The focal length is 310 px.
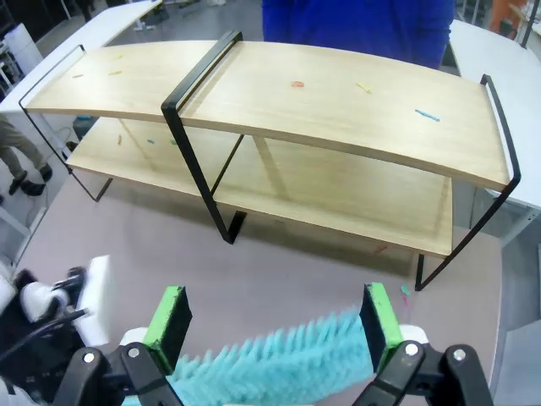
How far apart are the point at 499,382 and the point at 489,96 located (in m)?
1.456

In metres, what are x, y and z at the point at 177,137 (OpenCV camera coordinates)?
(-0.120, -0.092, 0.374)

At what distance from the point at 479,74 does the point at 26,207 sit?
3.004 m

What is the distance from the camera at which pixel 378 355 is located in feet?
0.323

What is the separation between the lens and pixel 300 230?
63.6cm

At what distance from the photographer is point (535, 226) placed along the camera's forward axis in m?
1.433

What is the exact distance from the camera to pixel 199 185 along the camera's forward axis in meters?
0.461

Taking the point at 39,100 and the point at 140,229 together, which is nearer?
the point at 39,100

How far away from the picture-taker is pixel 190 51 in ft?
1.460

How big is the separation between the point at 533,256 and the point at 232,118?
195.3cm

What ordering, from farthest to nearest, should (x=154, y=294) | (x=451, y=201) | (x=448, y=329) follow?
1. (x=154, y=294)
2. (x=448, y=329)
3. (x=451, y=201)

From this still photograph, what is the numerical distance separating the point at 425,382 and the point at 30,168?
120.51 inches

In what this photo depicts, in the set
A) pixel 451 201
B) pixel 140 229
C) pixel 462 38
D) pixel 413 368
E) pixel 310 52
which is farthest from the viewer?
pixel 462 38

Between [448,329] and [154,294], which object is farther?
[154,294]

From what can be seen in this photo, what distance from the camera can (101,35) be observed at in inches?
54.16

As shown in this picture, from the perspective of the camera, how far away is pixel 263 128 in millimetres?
326

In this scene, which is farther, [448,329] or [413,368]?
[448,329]

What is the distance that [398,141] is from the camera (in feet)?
0.982

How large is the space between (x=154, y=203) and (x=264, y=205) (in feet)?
1.164

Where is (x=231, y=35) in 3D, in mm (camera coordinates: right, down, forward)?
(-62, -268, 420)

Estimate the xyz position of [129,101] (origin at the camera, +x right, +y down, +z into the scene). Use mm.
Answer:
(-203, -154, 390)

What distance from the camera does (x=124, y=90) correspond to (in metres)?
0.409

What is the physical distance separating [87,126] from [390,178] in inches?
72.00
